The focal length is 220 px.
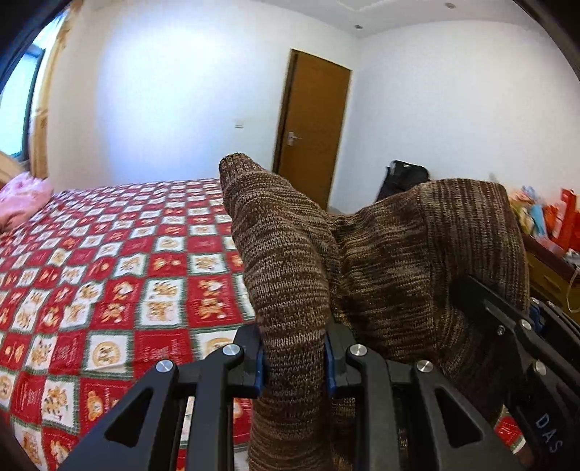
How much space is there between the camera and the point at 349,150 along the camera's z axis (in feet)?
7.262

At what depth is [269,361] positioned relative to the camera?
7.8 cm

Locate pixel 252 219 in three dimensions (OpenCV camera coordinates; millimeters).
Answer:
(-18, -14, 105)

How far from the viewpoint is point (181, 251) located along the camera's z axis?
471 mm

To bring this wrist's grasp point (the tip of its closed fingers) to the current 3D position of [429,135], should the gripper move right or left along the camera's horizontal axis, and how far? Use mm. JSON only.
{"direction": "right", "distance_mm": 1096}

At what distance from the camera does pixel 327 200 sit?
258.3cm

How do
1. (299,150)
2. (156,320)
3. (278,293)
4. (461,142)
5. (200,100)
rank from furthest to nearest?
(299,150), (200,100), (461,142), (156,320), (278,293)

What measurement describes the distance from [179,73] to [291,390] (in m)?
2.181

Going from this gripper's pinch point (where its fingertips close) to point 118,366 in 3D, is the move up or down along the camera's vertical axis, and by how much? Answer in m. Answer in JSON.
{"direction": "down", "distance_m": 0.118}

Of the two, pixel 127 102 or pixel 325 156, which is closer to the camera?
pixel 127 102

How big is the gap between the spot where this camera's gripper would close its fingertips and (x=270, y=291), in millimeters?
49

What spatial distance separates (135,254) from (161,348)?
0.298m

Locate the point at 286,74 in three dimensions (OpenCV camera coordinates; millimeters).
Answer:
(-47, -1704, 1701)

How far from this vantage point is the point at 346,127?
86.04 inches

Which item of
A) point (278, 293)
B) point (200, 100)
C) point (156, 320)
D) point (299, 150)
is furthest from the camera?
point (299, 150)

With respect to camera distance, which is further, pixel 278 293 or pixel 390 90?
pixel 390 90

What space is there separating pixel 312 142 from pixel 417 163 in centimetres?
109.3

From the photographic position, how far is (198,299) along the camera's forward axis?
0.343 meters

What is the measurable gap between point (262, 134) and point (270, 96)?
1.308 ft

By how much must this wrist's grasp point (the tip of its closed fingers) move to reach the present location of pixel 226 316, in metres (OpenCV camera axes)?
(-0.099, 0.070, 0.192)

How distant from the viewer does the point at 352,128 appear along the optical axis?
211.0 centimetres

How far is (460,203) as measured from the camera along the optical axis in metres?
0.121

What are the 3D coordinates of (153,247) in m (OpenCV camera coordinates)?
(-0.334, -0.001, 0.469)

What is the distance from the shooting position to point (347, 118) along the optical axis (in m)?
2.128

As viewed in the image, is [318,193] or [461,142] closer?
[461,142]

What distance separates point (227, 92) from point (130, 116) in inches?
35.27

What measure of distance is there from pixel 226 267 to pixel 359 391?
0.413m
